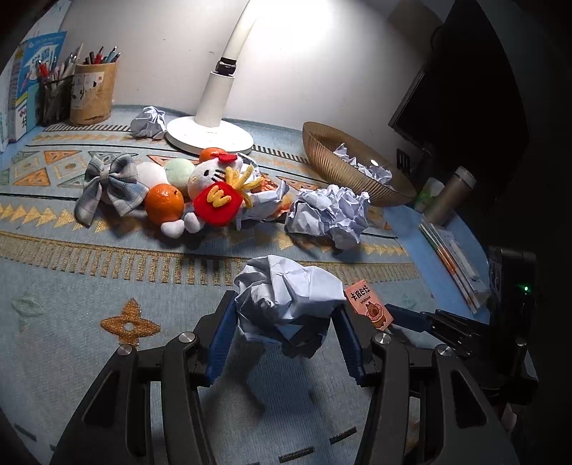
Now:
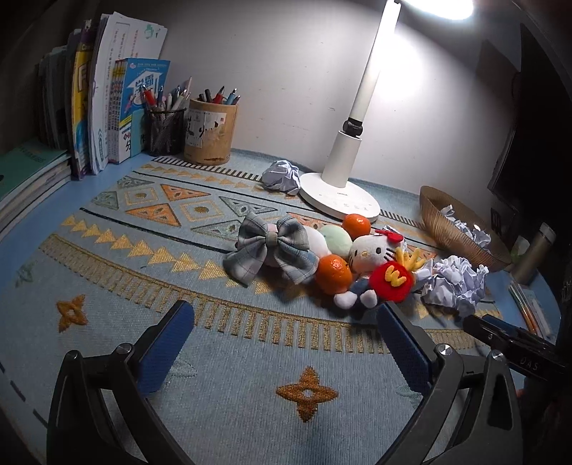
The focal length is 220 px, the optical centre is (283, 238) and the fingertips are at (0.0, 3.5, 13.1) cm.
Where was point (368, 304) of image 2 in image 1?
[190, 229]
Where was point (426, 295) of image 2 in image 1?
[288, 224]
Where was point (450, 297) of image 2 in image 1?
[316, 224]
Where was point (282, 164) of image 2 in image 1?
[148, 110]
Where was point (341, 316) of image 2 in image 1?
[173, 247]
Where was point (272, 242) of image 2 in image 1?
[105, 179]
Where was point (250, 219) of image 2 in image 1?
[91, 162]
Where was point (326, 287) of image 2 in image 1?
[154, 217]
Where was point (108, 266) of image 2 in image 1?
out of view
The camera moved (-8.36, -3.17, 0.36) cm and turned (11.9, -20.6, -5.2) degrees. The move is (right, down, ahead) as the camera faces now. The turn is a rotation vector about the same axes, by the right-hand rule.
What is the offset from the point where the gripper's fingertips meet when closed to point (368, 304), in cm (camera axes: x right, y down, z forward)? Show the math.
In image 1: (190, 229)
Lens distortion: too large to triangulate
Depth by eye ≈ 16.9 cm
Right of the camera ≈ 7.1 cm
Down from the camera ≈ 5.5 cm
Offset = (right, down, depth) - fingertips = (7.1, 5.5, 16.9) - (0.0, 3.5, 13.1) = (7.1, 2.0, 3.8) cm
Is that point where the fingertips would close? no
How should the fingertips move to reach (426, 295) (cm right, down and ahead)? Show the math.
In image 1: (288, 224)
Lens distortion: too large to triangulate
Depth by eye ≈ 22.0 cm
Right of the camera ≈ 17.4 cm
Down from the camera ≈ 7.0 cm
Offset = (right, down, depth) - fingertips = (17.4, 7.0, 22.0) - (0.0, 3.5, 13.1) = (17.4, 3.5, 8.9) cm
Is that point where the fingertips would close? no
